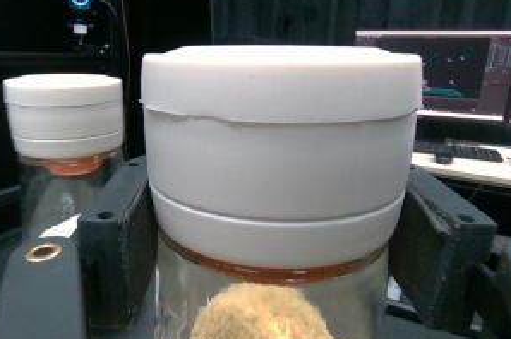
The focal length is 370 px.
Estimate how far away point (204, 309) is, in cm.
7.4
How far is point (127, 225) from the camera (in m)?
0.070
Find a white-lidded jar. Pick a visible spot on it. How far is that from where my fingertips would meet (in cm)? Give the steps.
Where the fingertips would meet: pixel (263, 175), depth ≈ 11.2 cm
White-lidded jar: pixel (64, 107), depth ≈ 16.2 cm
Ahead = object depth - fingertip depth = 16.2 - 11.2 = 5.0 cm
Right of the fingertips ≈ -8.3 cm
Down from the fingertips ≈ -2.7 cm
Straight-line distance = √(ahead² + right² + down²) = √(5.0² + (-8.3)² + (-2.7)²) = 10.1 cm
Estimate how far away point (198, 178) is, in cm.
6.6
